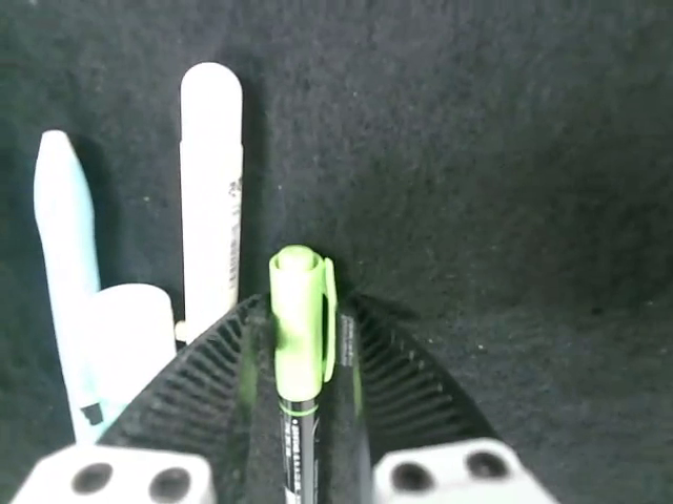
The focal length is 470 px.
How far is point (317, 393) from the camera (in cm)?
12.9
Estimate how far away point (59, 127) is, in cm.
10.6
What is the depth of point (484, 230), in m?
0.11
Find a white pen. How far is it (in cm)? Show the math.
Location: (211, 179)
Endpoints: (181, 202), (241, 202)
Size in pixels = 241 - 181 = 60 px
Real size ~ 1.3 cm
Depth = focal length * real size / size in pixels = 470 * 1.3 / 60 = 10.2 cm
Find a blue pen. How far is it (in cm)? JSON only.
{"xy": [63, 242], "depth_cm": 11.1}
